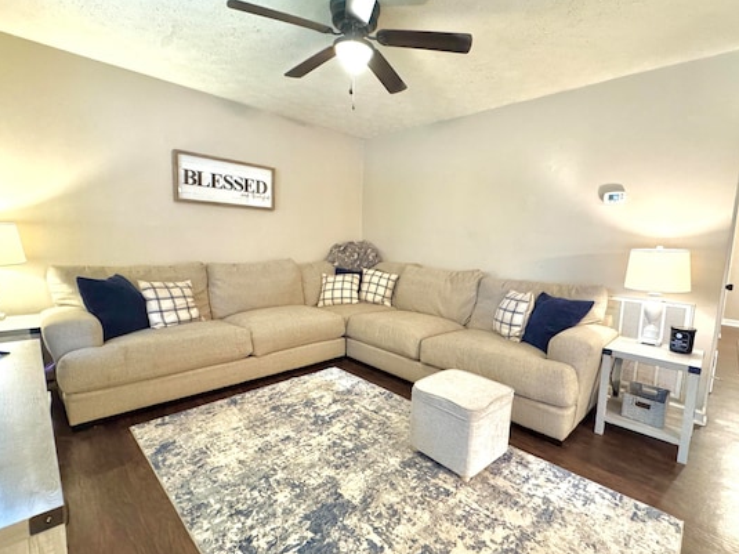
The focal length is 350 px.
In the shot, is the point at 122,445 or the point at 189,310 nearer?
the point at 122,445

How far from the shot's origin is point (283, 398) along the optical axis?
2.63 m

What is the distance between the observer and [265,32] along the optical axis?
221 cm

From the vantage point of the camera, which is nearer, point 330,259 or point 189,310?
point 189,310

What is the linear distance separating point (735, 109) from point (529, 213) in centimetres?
139

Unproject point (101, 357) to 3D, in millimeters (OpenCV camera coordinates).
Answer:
(-1591, 482, 2209)

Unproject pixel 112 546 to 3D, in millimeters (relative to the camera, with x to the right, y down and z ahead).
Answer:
(-990, 1048, 1420)

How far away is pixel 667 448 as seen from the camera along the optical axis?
6.77ft

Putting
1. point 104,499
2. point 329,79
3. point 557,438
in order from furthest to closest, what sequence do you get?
point 329,79 > point 557,438 > point 104,499

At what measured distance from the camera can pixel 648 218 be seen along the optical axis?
245cm

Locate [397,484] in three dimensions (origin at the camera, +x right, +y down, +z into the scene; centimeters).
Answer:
(14, 103, 173)

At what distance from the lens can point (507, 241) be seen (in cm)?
326

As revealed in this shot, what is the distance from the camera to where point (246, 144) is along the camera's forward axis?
143 inches

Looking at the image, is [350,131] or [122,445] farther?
[350,131]

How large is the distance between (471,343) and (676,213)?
1.67m

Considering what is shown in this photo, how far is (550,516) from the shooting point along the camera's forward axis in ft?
4.99

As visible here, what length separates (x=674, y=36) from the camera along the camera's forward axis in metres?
1.97

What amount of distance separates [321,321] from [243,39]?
2.13 m

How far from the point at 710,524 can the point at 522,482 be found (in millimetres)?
790

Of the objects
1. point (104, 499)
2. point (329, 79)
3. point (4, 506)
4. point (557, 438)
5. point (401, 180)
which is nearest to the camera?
point (4, 506)

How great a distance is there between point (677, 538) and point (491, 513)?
769mm

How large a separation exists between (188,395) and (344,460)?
1374mm

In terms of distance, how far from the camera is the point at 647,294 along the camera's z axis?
8.15 feet
